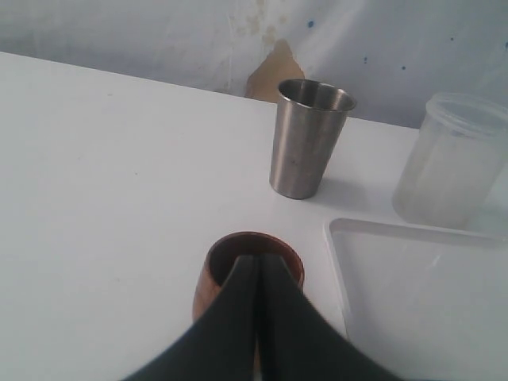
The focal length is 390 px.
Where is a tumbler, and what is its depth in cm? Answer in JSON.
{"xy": [307, 139], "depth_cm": 41.8}
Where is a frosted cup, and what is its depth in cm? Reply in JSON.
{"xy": [452, 163], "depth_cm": 41.9}
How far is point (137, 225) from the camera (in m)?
0.392
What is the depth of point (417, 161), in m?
0.454
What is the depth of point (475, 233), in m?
0.446
